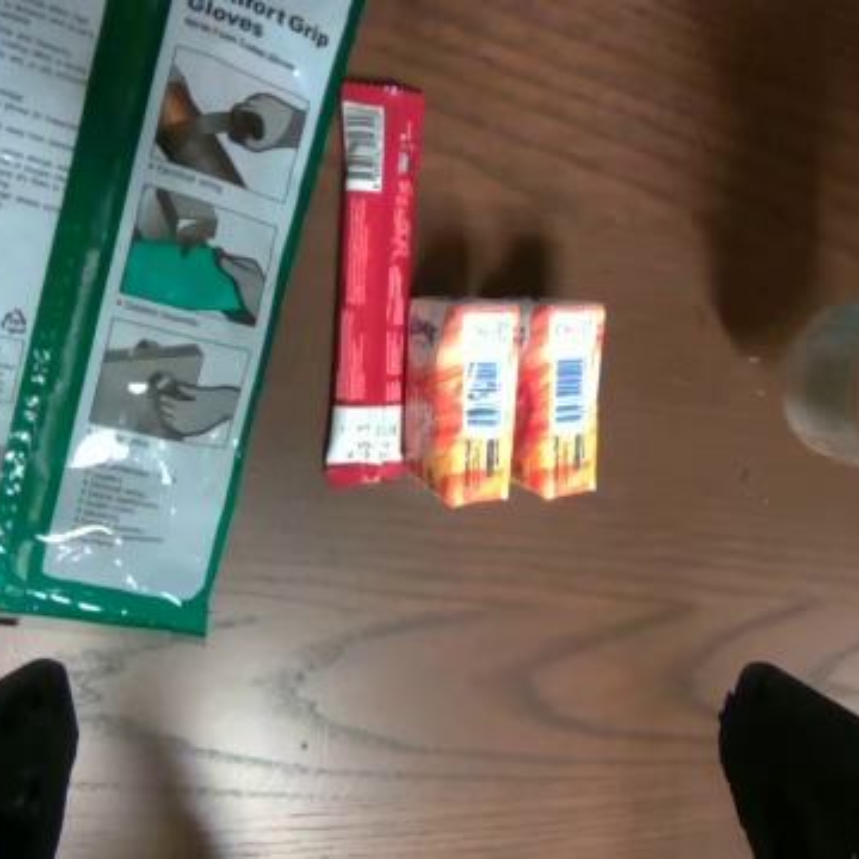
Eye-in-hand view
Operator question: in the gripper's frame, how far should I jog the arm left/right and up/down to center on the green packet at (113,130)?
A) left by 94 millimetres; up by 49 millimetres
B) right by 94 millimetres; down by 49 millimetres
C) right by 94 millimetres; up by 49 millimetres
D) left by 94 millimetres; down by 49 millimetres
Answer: A
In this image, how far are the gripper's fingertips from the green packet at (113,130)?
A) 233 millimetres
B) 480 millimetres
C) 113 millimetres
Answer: A
